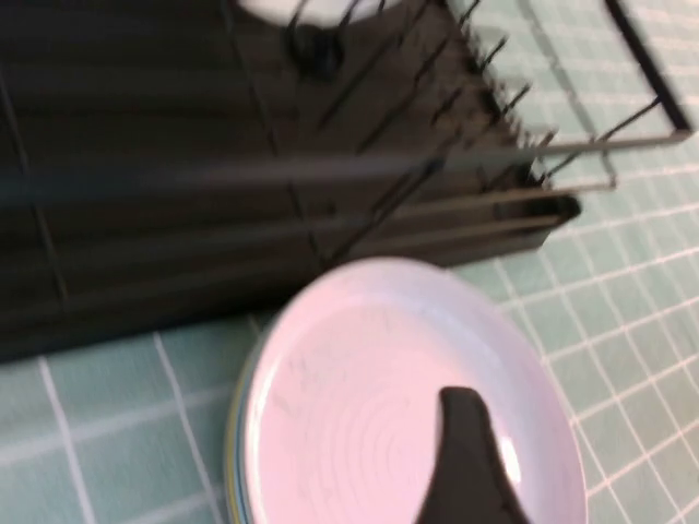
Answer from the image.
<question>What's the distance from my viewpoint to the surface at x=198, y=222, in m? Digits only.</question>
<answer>0.333</answer>
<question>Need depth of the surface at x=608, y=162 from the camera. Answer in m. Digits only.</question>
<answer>0.604</answer>
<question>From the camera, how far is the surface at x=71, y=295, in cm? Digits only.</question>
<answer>28.2</answer>
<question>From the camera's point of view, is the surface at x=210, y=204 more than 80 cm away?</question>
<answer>No</answer>
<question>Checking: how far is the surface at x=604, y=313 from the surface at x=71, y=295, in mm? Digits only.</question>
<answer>369</answer>
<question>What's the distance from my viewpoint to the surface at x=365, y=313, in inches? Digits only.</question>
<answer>13.3</answer>
